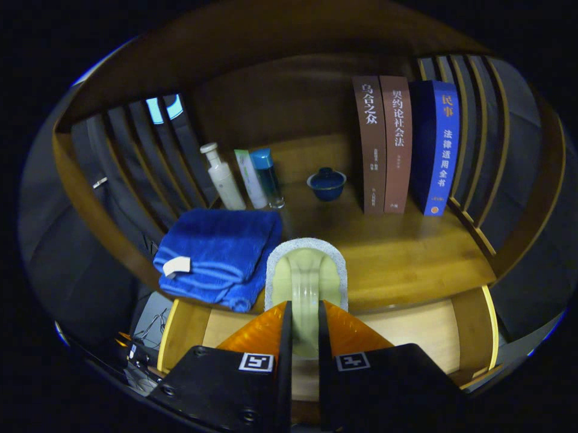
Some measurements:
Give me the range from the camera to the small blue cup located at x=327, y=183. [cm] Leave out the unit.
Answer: 35.6
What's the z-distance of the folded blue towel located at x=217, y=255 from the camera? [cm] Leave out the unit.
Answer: 24.4
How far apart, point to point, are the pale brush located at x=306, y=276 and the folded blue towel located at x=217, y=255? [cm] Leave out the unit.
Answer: 15.2
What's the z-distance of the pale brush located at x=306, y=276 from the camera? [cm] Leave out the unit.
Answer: 13.6
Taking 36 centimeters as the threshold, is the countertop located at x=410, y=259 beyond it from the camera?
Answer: No.
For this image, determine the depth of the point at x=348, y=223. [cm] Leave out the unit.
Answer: 32.3
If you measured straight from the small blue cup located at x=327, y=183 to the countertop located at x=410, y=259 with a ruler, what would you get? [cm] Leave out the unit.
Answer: 21.1
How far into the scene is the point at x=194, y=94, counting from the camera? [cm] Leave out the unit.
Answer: 33.6
